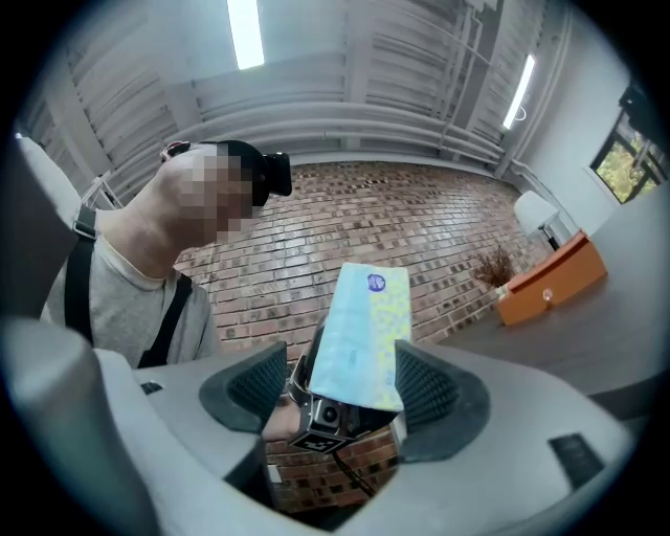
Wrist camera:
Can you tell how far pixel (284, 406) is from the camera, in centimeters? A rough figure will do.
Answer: 47
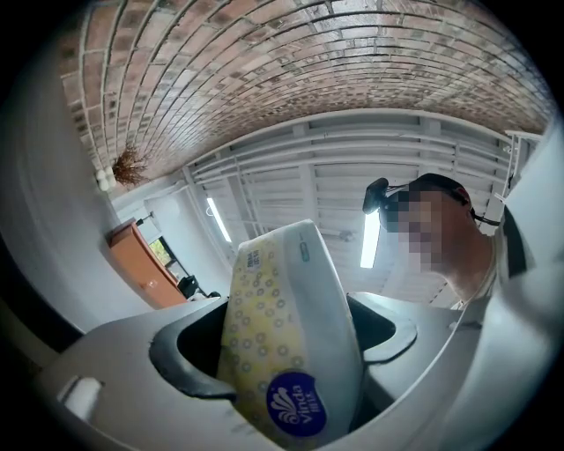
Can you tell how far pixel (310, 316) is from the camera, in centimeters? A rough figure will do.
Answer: 7
